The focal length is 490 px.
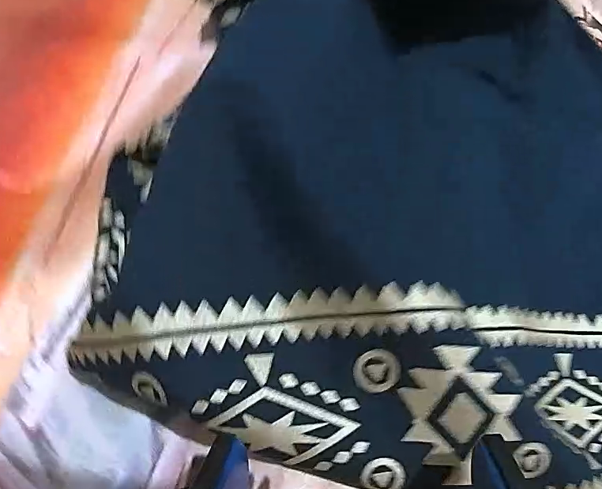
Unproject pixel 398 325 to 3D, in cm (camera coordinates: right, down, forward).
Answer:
(2.7, 2.2, 13.2)

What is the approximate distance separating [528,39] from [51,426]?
254 millimetres

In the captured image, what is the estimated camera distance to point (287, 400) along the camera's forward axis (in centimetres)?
12.7

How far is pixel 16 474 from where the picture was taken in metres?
0.126

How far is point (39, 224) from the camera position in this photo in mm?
161

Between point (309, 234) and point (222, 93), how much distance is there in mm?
54

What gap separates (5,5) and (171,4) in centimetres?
8.7

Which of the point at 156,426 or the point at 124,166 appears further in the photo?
the point at 124,166

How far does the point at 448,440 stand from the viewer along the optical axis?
0.126 meters

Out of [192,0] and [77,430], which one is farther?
[192,0]

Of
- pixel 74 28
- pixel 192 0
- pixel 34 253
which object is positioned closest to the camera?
pixel 34 253

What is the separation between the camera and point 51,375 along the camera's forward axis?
0.477 ft

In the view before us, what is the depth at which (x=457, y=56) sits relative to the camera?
19.8 cm

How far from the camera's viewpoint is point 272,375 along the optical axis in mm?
128

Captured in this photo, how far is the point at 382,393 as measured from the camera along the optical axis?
0.129m

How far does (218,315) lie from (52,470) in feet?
0.240

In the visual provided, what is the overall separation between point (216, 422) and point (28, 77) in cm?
15.7

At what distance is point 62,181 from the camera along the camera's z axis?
0.169m

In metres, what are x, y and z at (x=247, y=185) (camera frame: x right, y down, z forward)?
(-0.016, -0.018, 0.145)

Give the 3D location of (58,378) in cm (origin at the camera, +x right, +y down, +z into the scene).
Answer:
(-8.3, 4.1, 14.4)

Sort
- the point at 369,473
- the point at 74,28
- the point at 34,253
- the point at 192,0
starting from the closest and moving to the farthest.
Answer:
the point at 369,473 < the point at 34,253 < the point at 74,28 < the point at 192,0

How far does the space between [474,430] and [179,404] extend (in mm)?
85

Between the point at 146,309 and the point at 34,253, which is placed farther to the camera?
the point at 34,253
